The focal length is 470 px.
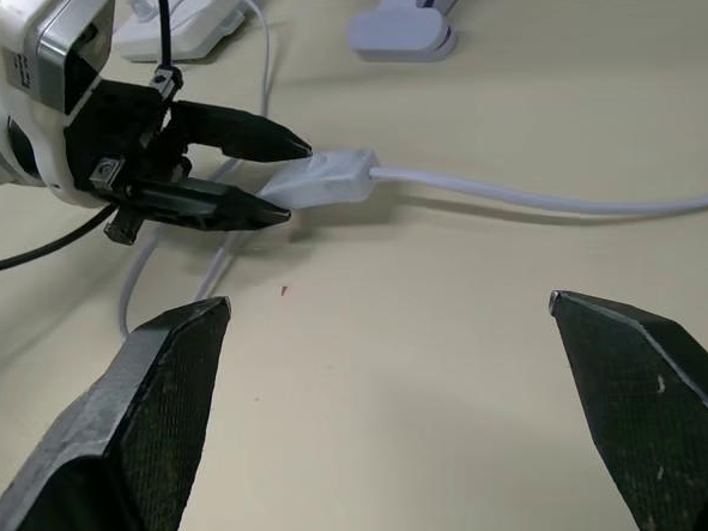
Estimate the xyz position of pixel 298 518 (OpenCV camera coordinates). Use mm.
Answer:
(-19, 88, 162)

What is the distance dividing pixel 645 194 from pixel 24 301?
14.19 inches

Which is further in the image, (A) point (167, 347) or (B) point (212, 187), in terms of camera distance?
(B) point (212, 187)

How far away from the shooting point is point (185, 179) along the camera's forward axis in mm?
223

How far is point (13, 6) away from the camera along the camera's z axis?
0.154 m

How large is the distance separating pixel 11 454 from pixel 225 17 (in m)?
0.348

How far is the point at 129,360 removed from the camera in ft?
0.224

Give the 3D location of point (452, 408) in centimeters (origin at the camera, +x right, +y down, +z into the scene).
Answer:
(3.3, 4.8, 16.0)

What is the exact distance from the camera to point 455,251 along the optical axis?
0.197m

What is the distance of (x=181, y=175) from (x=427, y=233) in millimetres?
134

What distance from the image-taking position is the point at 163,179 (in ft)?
0.745

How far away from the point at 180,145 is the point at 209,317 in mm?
190

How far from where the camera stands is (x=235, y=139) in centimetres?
24.9

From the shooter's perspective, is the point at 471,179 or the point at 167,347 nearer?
the point at 167,347

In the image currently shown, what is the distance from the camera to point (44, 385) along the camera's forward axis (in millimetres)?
261

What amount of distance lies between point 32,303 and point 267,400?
8.32 inches

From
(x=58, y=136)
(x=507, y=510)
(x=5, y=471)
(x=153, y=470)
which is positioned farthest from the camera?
(x=5, y=471)

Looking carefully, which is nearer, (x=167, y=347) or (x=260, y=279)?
(x=167, y=347)

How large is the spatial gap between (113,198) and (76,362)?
0.102 meters

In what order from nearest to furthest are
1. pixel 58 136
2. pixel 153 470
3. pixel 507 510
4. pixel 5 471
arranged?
pixel 153 470 → pixel 507 510 → pixel 58 136 → pixel 5 471

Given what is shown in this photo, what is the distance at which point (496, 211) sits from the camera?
0.199 metres

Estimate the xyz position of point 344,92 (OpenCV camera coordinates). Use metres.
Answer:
(-0.006, -0.106, 0.291)

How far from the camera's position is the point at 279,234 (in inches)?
9.73
